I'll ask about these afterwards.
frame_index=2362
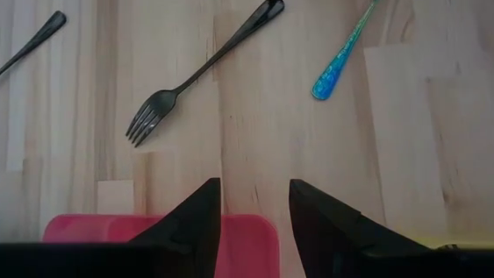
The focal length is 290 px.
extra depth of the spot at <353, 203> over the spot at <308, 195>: 158 millimetres
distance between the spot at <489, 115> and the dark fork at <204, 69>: 254 millimetres
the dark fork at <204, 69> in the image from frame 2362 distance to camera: 287 millimetres
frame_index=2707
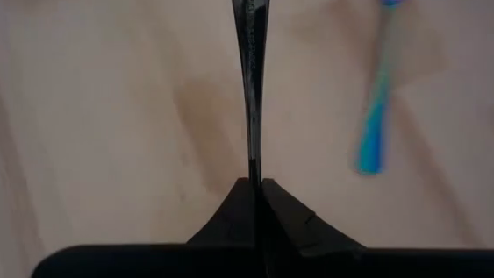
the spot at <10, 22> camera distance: 195 millimetres
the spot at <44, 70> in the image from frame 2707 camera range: 189 millimetres
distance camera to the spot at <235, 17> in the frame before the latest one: 293 millimetres
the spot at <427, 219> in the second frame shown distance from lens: 179 millimetres
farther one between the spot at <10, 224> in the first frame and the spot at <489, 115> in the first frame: the spot at <10, 224> in the first frame
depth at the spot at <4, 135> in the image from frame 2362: 317 millimetres
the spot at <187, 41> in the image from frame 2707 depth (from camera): 197 millimetres
